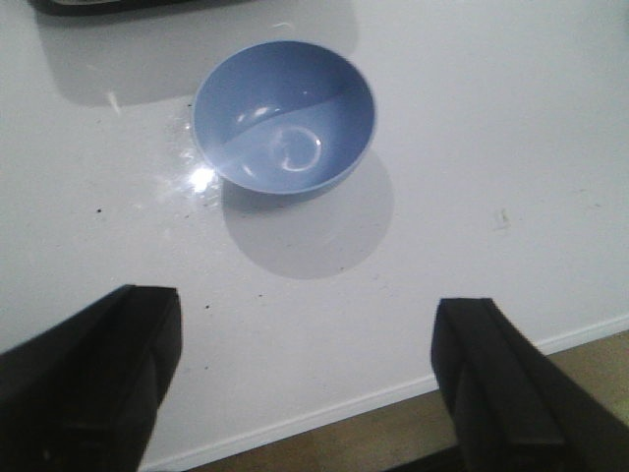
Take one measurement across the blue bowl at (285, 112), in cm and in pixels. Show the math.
Real size ~ 13.2 cm
Opposite edges: (193, 118), (373, 118)
Size in pixels = 373 - 193 = 180 px
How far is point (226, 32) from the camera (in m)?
0.454
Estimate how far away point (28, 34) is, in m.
0.449
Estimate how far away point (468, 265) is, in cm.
36.1
